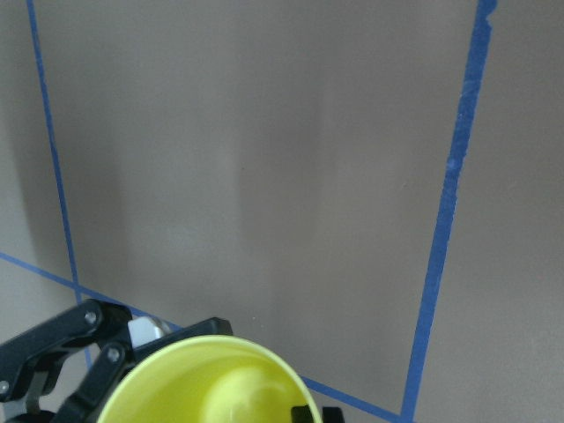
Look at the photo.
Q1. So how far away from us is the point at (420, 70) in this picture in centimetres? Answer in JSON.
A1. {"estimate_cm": 24.2}

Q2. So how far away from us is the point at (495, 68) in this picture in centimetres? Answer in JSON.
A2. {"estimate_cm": 22.4}

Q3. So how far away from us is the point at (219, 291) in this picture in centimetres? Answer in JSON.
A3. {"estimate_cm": 37.8}

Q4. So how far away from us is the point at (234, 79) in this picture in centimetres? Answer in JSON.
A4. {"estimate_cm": 30.2}

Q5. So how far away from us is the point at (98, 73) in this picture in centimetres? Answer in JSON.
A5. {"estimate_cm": 36.7}

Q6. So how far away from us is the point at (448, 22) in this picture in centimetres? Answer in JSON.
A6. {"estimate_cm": 22.8}

